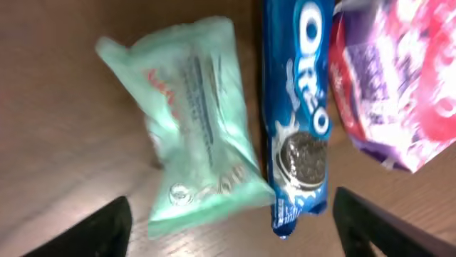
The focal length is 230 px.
How far is the mint-green packet located at (192, 128) from the fingertips, broken down into sideways, up-down and forward-back, in cm? Left: 1.9 cm, up: 1.6 cm, forward: 4.7 cm
Are the gripper and the Oreo pack located at (299, 107) aligned to within 4 cm? Yes or no? No
what sideways move puts the gripper in line with the pink bag located at (400, 78), in cm? Right: 10.7 cm
would 20 cm of forward travel leave the gripper short of the pink bag located at (400, 78)
Yes or no? No
